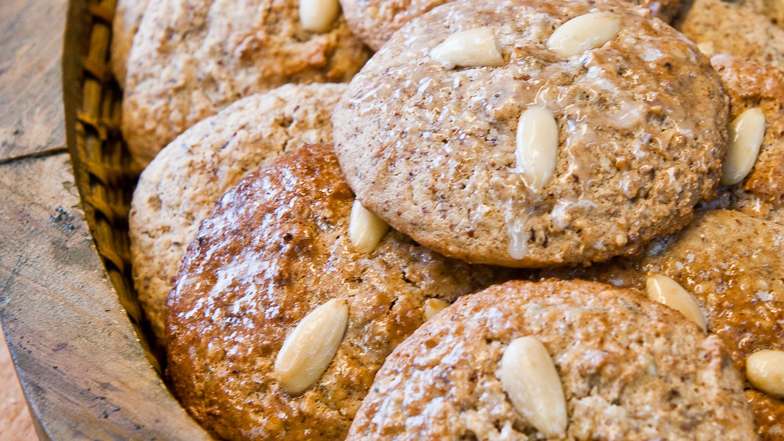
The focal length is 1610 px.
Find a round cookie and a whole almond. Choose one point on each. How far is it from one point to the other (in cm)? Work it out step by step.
Round cookie: at (608, 415), depth ≈ 31.4 cm
Whole almond: at (534, 385), depth ≈ 31.4 cm
Offset across the image ≈ 1.6 cm
Depth offset = 31.4 - 31.4 = 0.0 cm
Total distance = √(offset across the image² + depth offset²) = √(1.6² + 0.0²) = 1.6 cm
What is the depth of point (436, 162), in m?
0.349
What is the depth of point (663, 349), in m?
0.322
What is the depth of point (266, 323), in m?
0.359
